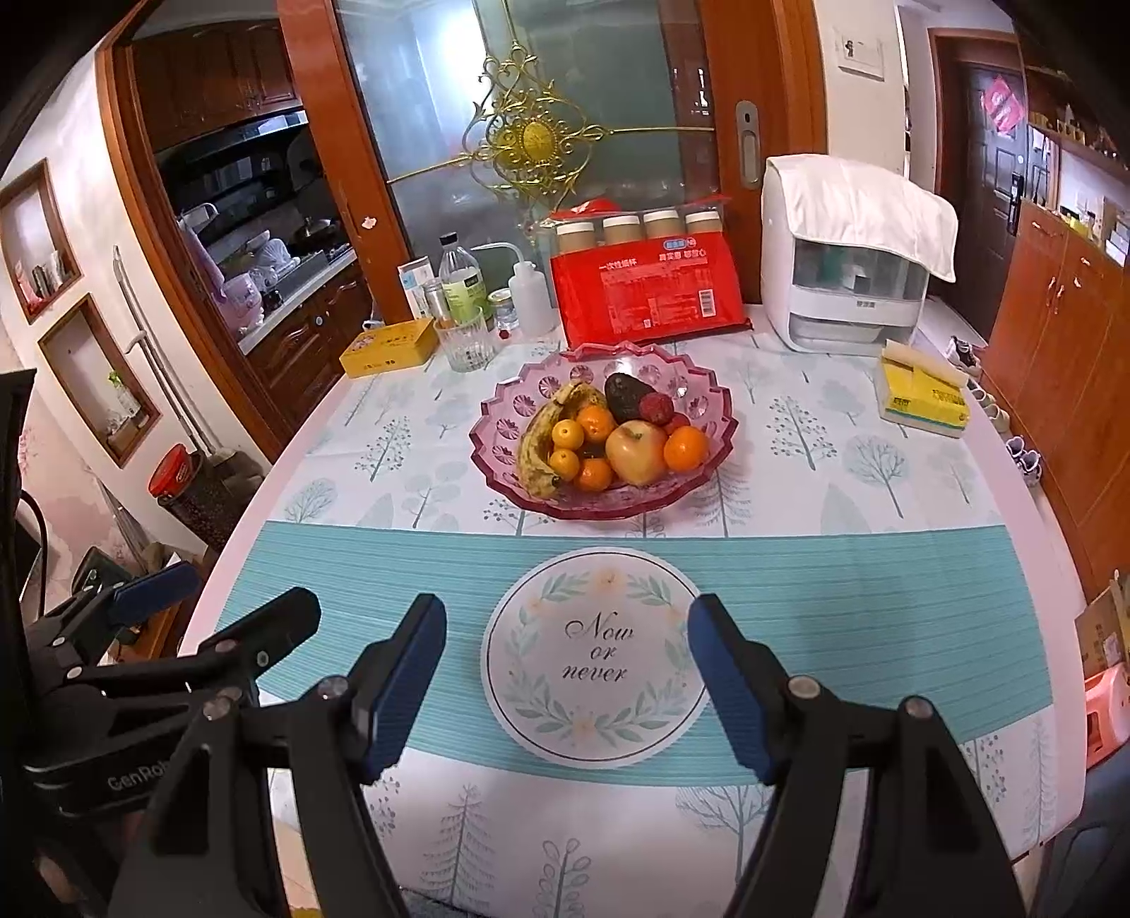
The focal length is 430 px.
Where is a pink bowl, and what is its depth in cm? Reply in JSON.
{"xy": [692, 387], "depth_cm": 47.1}
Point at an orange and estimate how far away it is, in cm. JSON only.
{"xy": [688, 448], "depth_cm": 38.0}
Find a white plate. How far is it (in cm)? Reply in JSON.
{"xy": [590, 674], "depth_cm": 33.1}
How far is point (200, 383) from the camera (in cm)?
105.7
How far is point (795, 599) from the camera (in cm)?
33.7
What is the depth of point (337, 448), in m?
0.601
